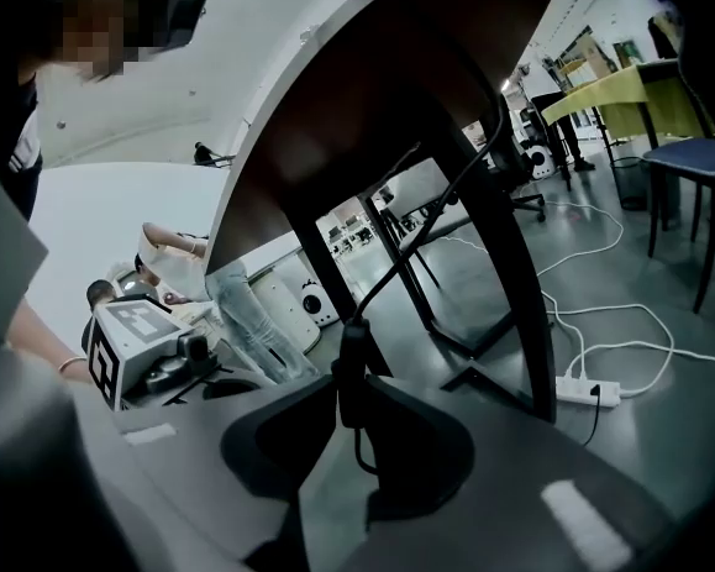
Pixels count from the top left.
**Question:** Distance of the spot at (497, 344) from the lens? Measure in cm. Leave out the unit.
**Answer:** 58.5

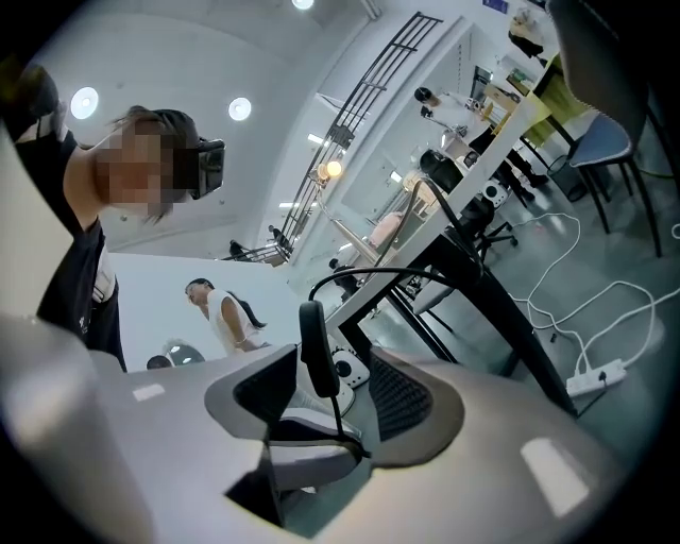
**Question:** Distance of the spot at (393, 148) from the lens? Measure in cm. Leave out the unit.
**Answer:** 290.6

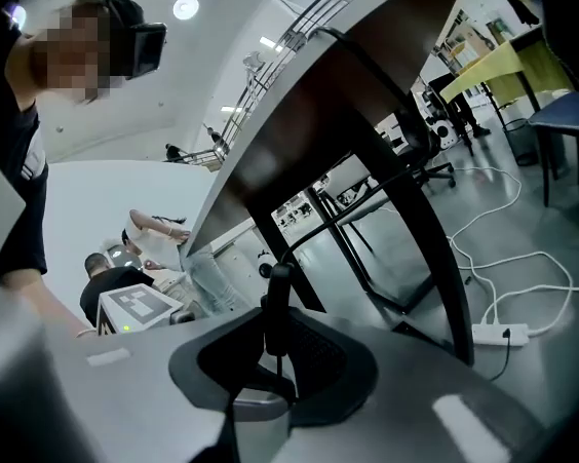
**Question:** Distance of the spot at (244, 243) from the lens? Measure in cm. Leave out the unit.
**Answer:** 158.2

